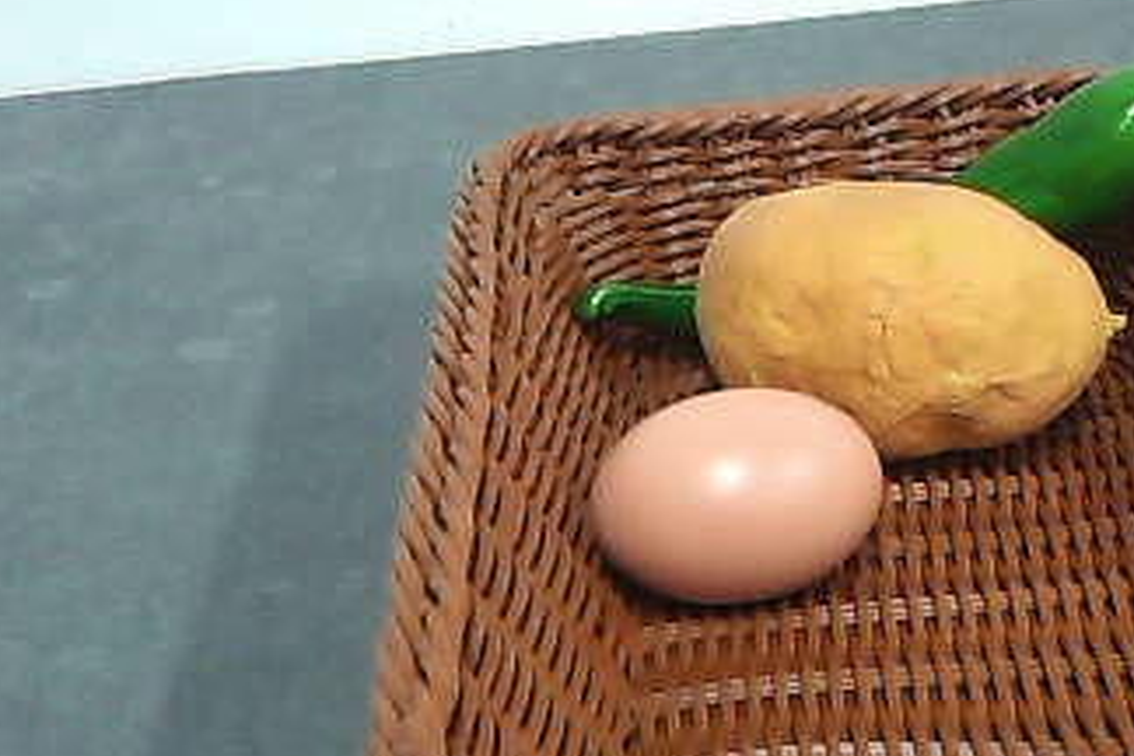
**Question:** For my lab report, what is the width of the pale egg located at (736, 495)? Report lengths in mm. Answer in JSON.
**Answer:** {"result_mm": 58}

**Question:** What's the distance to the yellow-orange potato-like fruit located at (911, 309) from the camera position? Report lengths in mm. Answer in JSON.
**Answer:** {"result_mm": 336}

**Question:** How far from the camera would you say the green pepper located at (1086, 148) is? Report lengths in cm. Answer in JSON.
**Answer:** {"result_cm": 38.7}

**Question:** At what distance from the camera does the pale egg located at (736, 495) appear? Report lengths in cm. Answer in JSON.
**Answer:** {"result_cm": 30.9}

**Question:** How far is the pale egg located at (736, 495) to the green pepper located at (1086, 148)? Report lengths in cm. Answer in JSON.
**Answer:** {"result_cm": 14.4}

